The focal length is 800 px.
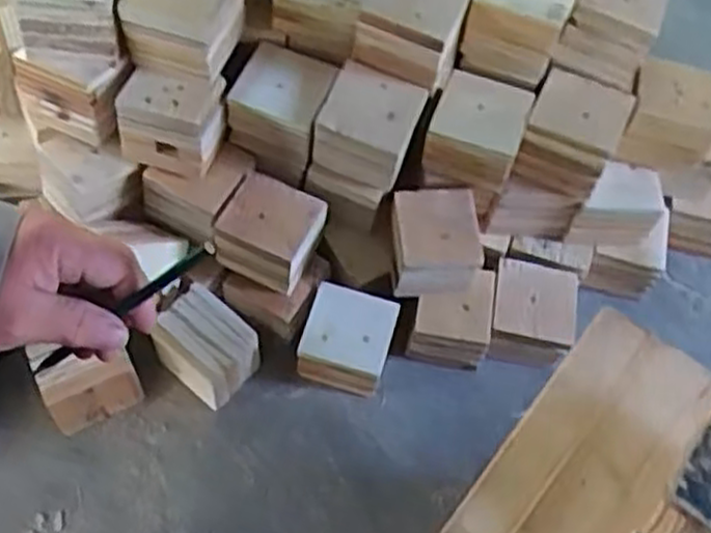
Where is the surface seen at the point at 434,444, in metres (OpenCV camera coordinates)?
(0.088, 0.198, 0.894)

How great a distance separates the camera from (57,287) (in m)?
0.435

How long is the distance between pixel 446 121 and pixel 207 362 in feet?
1.199

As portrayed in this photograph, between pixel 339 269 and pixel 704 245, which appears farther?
pixel 704 245

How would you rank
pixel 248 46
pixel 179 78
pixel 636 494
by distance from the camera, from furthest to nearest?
pixel 248 46
pixel 179 78
pixel 636 494

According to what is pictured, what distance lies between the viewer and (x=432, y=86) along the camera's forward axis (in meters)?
0.846

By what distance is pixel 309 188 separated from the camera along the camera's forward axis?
902mm

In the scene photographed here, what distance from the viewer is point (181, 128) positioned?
2.609 ft

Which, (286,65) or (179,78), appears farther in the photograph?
(286,65)

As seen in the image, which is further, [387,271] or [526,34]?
[387,271]

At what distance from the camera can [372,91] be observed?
85.3cm

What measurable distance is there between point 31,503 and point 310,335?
33.4 cm

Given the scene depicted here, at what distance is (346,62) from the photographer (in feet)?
2.832

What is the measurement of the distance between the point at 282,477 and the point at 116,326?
0.445 meters

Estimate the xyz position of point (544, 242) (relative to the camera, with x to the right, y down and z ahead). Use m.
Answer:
(0.228, -0.029, 0.976)

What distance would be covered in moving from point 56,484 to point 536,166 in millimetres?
615

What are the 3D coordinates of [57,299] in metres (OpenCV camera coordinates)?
(-0.162, 0.018, 0.433)

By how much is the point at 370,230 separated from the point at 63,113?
35.2cm

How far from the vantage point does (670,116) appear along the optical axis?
0.913m

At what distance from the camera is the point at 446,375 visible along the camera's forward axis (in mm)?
956

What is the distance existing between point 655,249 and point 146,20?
0.650 meters

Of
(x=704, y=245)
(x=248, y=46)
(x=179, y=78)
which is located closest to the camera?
(x=179, y=78)

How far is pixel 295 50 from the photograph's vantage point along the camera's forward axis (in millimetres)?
893
